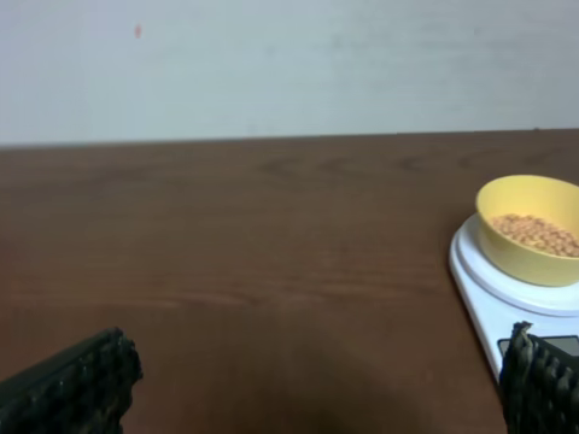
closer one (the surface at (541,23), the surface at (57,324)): The surface at (57,324).
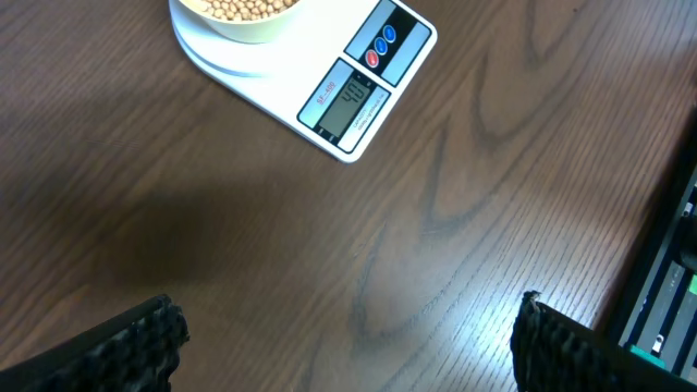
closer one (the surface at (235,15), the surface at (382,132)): The surface at (235,15).
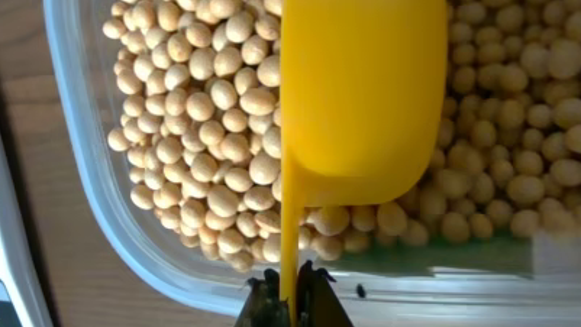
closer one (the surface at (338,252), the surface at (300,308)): The surface at (300,308).
